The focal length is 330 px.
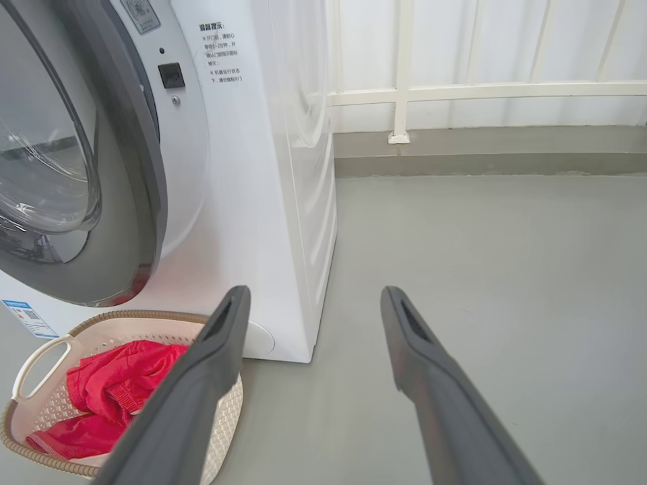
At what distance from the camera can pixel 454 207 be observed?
103.0cm

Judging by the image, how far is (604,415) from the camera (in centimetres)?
47.6

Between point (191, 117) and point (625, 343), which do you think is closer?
point (191, 117)

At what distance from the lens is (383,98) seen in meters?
1.201

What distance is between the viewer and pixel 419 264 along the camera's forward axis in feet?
2.666

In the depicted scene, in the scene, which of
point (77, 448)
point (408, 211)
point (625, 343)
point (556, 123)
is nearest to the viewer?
point (77, 448)

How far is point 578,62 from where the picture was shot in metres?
1.130

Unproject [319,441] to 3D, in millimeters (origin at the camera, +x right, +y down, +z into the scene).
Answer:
(-6, 299, 472)

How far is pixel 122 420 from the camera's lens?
43.7 centimetres

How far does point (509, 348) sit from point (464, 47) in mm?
1009

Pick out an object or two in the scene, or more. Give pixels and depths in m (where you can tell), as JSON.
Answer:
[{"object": "white washing machine", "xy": [252, 203], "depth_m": 0.381}, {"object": "white railing", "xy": [480, 87], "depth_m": 1.155}, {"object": "basket", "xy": [43, 357]}]

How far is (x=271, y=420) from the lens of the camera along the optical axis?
0.503m

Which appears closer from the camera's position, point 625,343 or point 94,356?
point 94,356

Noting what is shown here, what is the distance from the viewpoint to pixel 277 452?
1.512ft

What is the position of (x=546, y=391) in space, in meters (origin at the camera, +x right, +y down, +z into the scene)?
(0.351, 0.236, 0.516)

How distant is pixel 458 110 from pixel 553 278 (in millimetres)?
797

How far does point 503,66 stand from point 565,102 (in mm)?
277

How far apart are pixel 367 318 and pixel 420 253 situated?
26.6cm
